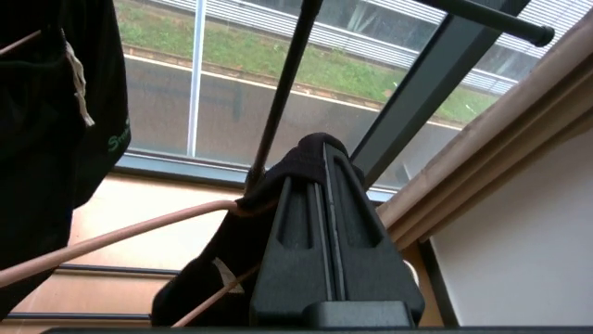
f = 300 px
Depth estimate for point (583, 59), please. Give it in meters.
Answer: Approx. 0.467 m
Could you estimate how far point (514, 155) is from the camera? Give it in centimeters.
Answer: Approx. 61.0 cm
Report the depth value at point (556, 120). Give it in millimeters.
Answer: Approx. 554 mm
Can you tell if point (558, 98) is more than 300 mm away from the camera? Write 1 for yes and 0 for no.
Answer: 1
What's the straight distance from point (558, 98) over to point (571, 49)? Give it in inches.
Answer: Approx. 3.6 in
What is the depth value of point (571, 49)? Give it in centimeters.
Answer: Approx. 45.6 cm
